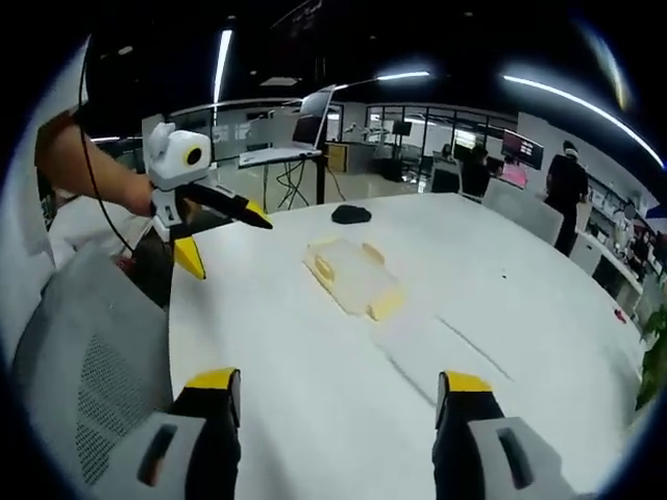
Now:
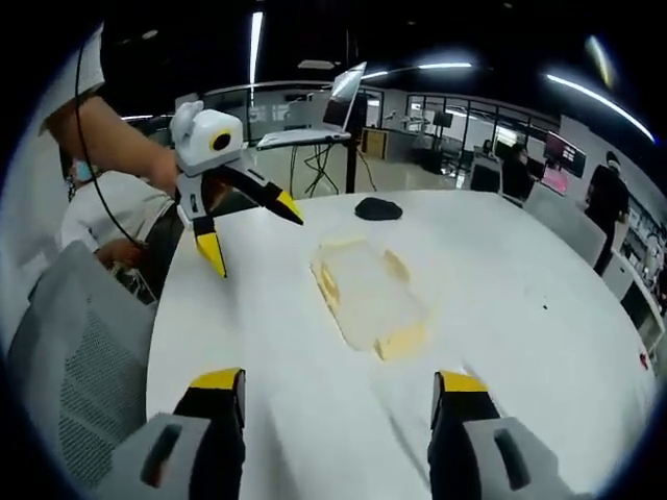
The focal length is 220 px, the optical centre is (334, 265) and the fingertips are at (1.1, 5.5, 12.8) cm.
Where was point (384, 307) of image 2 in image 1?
[369, 284]
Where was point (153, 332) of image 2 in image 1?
[170, 329]
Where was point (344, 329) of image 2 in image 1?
[340, 301]
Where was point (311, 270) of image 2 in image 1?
[304, 263]
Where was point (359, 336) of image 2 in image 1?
[353, 305]
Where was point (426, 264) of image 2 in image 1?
[398, 252]
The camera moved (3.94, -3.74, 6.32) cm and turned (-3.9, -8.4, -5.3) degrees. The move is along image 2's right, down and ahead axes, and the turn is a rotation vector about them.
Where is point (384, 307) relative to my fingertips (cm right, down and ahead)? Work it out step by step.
Same point in image 1: (369, 284)
Lens distortion: small
With the camera's turn undone = (369, 284) rotated by (3.9, 8.4, 5.3) degrees = (402, 274)
Shift in y = 274 - 307 = -33 px
Pixels from centre = 274 - 265 = 9 px
Depth = (focal length × move down - pixels from centre × move ahead) / shift = (220 × (-3.74) - 9 × 6.32) / (-33) = (-822.8 - 56.88) / (-33) = -879.68 / (-33) = 26.7 cm
Right of the camera ≈ 6.2 cm
Down from the camera ≈ 5.3 cm
From the fingertips = (right, down, depth) - fingertips = (6.2, 5.3, 26.7) - (1.1, 5.5, 12.8) = (5.1, -0.2, 13.9) cm
Is that point where the fingertips would close? no
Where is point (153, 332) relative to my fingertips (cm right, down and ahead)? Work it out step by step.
Same point in image 1: (170, 329)
Lens distortion: too large to triangulate
Depth ≈ 20.5 cm
Right of the camera ≈ -23.7 cm
Down from the camera ≈ 8.8 cm
From the fingertips = (right, down, depth) - fingertips = (-23.7, 8.8, 20.5) - (1.1, 5.5, 12.8) = (-24.8, 3.3, 7.7) cm
Is that point where the fingertips would close? no
